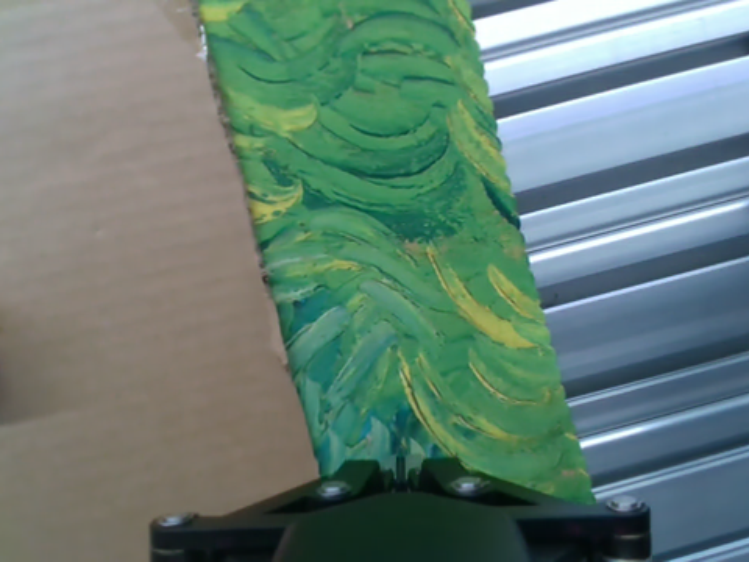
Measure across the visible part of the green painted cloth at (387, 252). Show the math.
Actual size ≈ 10.2 cm
Endpoints: (269, 283), (517, 220)
Apparent size = √((517 - 269)² + (283 - 220)²) = 256 px
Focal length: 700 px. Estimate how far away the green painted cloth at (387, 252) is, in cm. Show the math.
Depth = focal length · actual size / apparent size = 700 · 10.2 / 256 = 27.9 cm
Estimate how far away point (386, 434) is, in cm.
28.5
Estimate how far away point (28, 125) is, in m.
0.265
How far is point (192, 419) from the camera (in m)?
0.274
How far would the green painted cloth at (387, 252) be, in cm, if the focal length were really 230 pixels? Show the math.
Depth = focal length · actual size / apparent size = 230 · 10.2 / 256 = 9.2 cm
